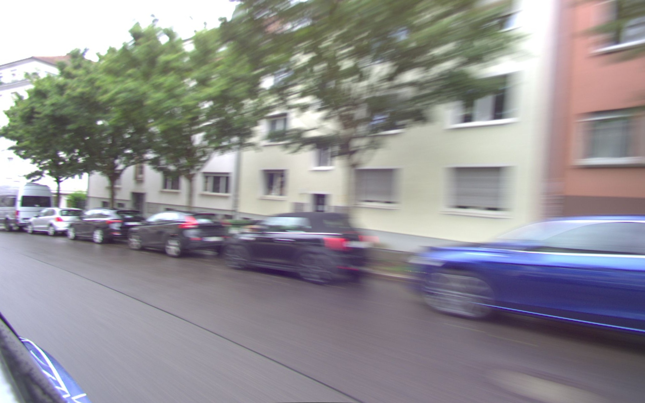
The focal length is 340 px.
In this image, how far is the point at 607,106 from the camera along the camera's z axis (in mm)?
8627

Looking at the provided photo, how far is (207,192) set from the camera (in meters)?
21.0

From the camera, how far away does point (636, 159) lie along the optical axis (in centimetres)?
830

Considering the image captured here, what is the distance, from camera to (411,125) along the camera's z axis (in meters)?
9.98

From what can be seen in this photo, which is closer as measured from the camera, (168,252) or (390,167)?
(168,252)

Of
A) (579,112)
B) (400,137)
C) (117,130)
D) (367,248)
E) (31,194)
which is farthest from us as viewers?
(31,194)

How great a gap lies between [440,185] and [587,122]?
4201mm

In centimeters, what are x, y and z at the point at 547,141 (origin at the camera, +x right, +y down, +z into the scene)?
(656, -163, 957)

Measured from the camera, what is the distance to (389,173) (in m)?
13.1

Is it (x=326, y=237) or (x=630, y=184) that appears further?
(x=630, y=184)

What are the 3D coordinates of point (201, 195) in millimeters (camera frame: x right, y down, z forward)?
(-7337, -271, 21087)

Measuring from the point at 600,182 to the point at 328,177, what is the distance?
9.20 meters

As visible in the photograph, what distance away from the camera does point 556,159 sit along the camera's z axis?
366 inches

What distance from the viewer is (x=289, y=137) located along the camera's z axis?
11533 millimetres

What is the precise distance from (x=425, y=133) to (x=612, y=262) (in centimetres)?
885

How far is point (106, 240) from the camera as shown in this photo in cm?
1365

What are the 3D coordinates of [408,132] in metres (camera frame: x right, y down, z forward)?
(3.35, -2.44, 12.32)

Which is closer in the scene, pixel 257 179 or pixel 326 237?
pixel 326 237

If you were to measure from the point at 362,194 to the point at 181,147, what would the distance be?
8.77m

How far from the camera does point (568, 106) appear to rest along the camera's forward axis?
9.24 meters

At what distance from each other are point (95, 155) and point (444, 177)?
21009 millimetres

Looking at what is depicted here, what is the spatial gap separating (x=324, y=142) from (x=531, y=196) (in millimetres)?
6493

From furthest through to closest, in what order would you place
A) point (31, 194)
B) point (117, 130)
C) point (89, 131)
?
point (31, 194) → point (89, 131) → point (117, 130)
